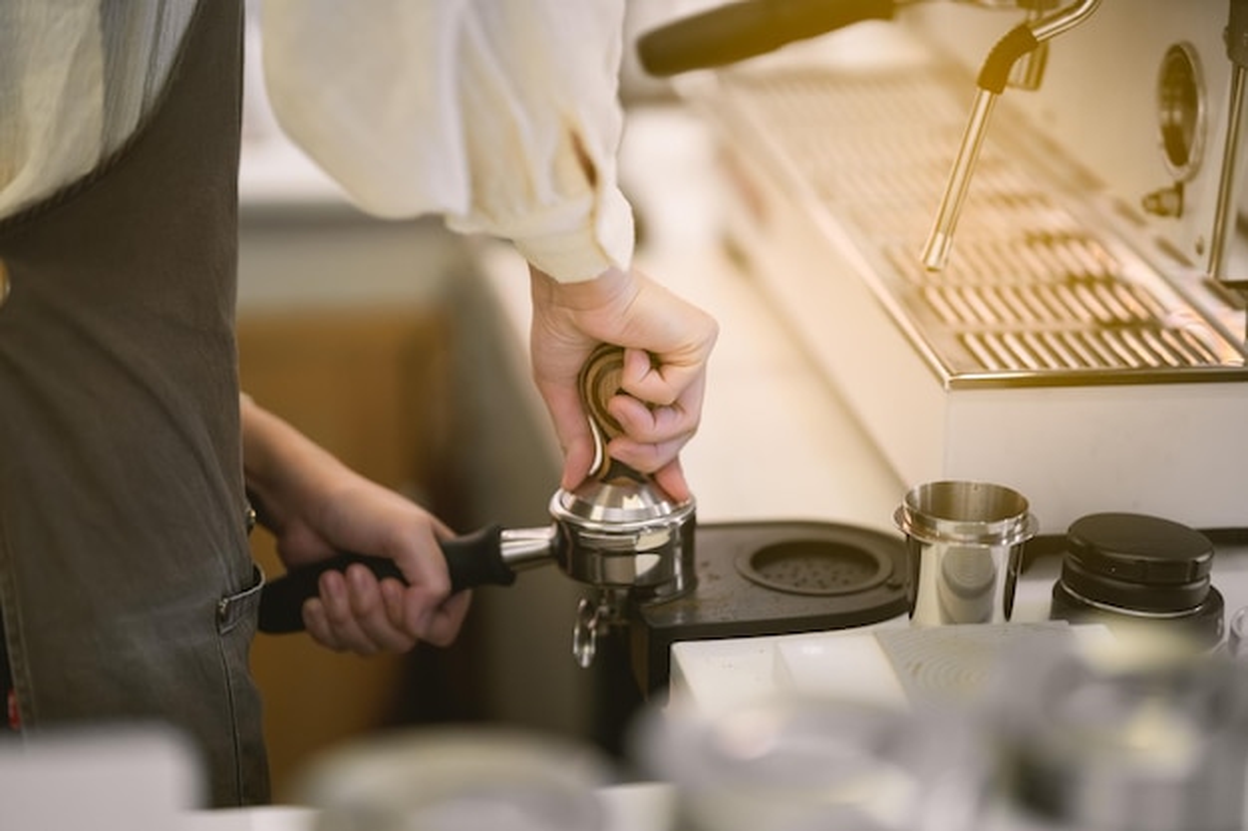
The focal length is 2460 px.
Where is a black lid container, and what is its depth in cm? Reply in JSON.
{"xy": [1139, 576], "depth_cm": 100.2}
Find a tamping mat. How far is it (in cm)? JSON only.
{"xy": [774, 588], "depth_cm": 107.2}
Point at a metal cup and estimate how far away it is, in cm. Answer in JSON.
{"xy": [963, 551], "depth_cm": 101.1}
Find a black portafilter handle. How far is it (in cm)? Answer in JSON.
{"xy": [459, 562], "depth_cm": 111.4}
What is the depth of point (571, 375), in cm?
107.5
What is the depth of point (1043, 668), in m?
0.778
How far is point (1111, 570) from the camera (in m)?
1.007
